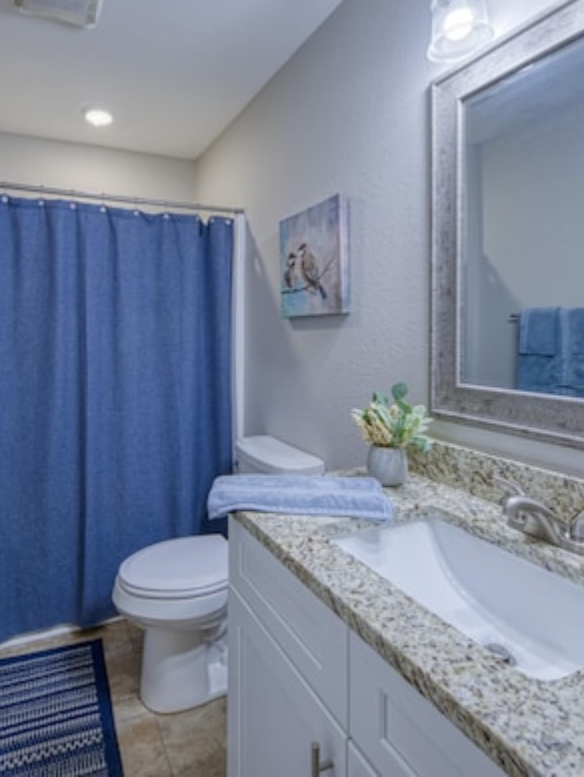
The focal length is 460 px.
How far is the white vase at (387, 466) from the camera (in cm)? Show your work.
Edge pixels: (387, 446), (387, 487)
Real size ≈ 10.1 cm
Size in pixels = 487 − 446 = 41 px
Distance from the camera = focal length × real size / size in pixels = 460 × 10.1 / 41 = 113.3 cm
